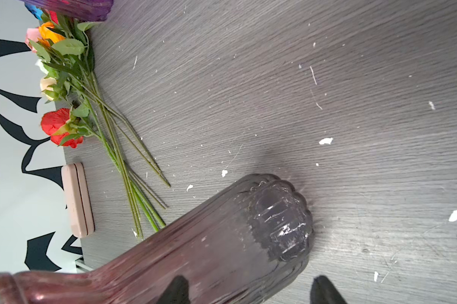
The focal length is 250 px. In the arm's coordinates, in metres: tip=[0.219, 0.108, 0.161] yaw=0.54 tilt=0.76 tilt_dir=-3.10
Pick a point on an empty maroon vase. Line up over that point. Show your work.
Empty maroon vase: at (179, 254)
Where the gripper would land: (376, 190)
Offset right in the picture ≈ -0.091 m
Offset up in the picture ≈ -0.032 m
Picture right, in the arm's axes = (cos(yaw), sin(yaw)) = (cos(0.54), sin(0.54)) = (0.858, 0.514)
Picture up, in the arm's axes = (-sin(yaw), cos(yaw)) = (-0.514, 0.858)
Move = offset right × picture right + offset up × picture up = -0.091 × (0.858, 0.514) + (-0.032) × (-0.514, 0.858) = (-0.062, -0.074) m
Goal = tip + move = (0.219, 0.108) + (-0.062, -0.074) = (0.157, 0.034) m
Distance to move = √((-0.062)² + (-0.074)²) = 0.097 m
Lined up to begin with (within 0.02 m)? 0.097 ≥ 0.02, so no
